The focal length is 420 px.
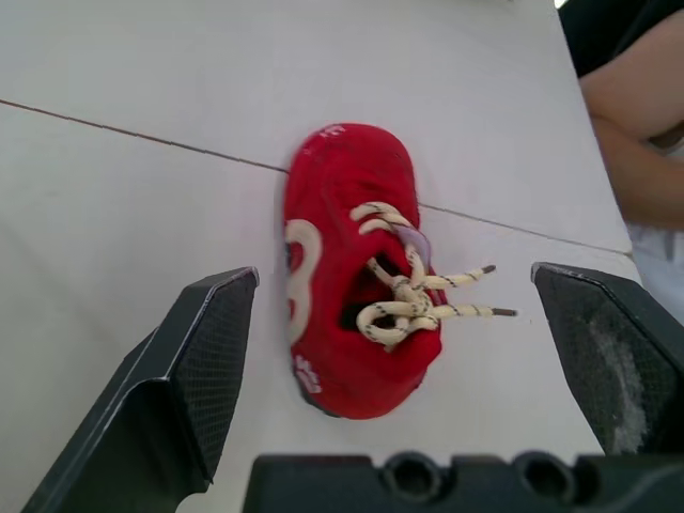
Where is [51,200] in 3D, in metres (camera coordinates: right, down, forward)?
(-0.134, -0.026, 0.190)

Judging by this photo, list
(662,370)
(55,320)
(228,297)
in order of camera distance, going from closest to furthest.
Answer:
1. (662,370)
2. (228,297)
3. (55,320)

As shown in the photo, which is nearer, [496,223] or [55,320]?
[55,320]

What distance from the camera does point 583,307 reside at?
0.079 meters

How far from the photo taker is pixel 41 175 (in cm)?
19.3

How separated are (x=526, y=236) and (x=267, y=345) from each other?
0.614 feet

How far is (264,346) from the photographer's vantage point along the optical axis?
0.187 metres

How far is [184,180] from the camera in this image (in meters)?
0.214

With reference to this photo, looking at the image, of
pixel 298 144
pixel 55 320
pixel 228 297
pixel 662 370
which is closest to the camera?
pixel 662 370

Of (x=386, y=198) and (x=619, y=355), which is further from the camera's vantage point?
(x=386, y=198)

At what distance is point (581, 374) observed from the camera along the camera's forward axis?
80mm

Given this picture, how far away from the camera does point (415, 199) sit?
9.61 inches

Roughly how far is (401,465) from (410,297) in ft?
0.362

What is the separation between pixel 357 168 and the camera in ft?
0.760

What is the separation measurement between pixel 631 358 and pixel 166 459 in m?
0.075

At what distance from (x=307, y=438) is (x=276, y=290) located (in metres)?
0.068

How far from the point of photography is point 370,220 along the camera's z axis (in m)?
0.194

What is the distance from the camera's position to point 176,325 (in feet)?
0.225

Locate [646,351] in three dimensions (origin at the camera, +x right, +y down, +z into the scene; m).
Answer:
(0.046, 0.014, 0.063)

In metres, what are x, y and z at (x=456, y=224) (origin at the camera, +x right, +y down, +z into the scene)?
(0.070, -0.020, 0.257)

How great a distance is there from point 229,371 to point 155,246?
134 mm

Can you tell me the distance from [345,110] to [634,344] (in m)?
0.232

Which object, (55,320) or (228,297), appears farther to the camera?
(55,320)
